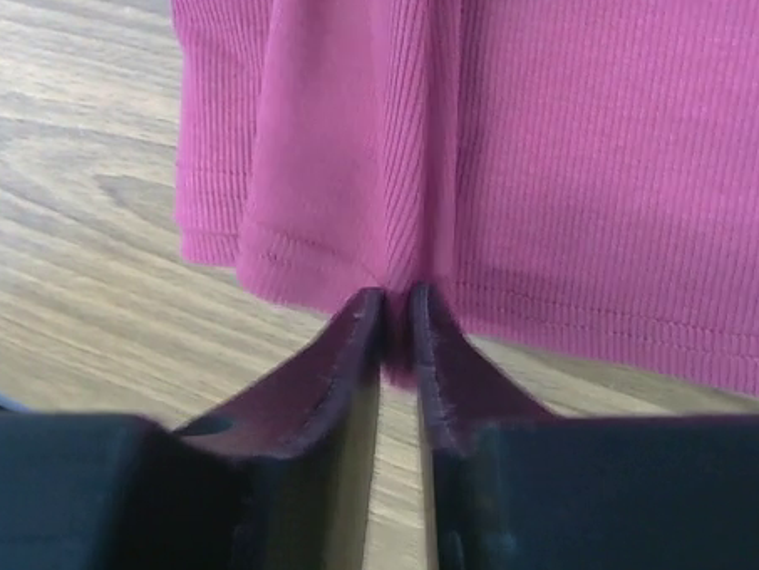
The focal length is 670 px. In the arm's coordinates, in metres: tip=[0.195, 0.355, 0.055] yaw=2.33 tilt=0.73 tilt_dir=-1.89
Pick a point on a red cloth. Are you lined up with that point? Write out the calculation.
Red cloth: at (634, 62)
Where the gripper would land if lowered straight down: (400, 301)
Gap right in the picture ≈ 0.045 m
Gap up in the picture ≈ 0.052 m
Picture right, in the arm's axes = (cos(yaw), sin(yaw)) = (cos(2.33), sin(2.33)) = (-0.688, 0.725)
Picture up, in the arm's axes = (-sin(yaw), cos(yaw)) = (-0.725, -0.688)
Move = gap right × picture right + gap up × picture up = 0.045 × (-0.688, 0.725) + 0.052 × (-0.725, -0.688) = (-0.069, -0.003) m
Target = tip + move = (0.195, 0.355) + (-0.069, -0.003) = (0.126, 0.352) m
Distance to move = √((-0.069)² + (-0.003)²) = 0.069 m
Lined up (within 0.02 m)? 0.069 ≥ 0.02, so no
